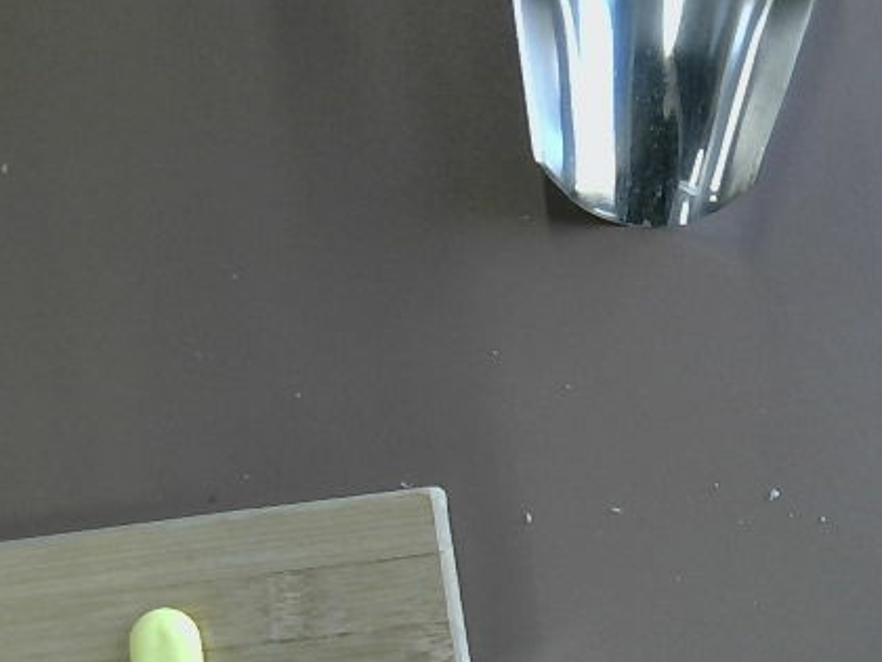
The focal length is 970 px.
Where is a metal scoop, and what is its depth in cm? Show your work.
Pixel: (658, 66)
Edges: (526, 93), (784, 93)
Span in pixels = 784 - 526 = 258 px
True span: about 7.7 cm
Distance = focal length * true span / span in pixels = 970 * 7.7 / 258 = 28.9 cm
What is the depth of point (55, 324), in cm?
32.7
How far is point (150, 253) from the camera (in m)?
0.32
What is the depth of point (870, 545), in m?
0.32
